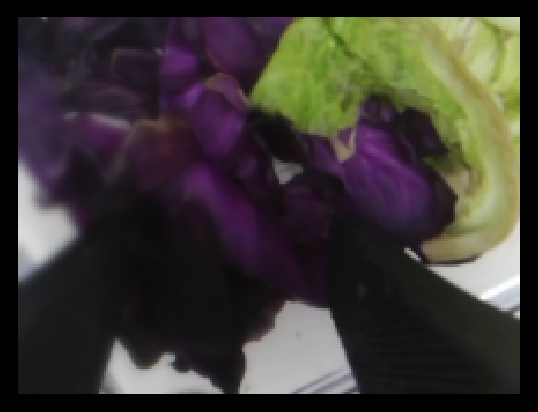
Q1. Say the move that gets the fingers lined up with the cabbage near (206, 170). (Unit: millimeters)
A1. 6 mm to the left, 17 mm up

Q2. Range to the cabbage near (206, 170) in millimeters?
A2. 125 mm

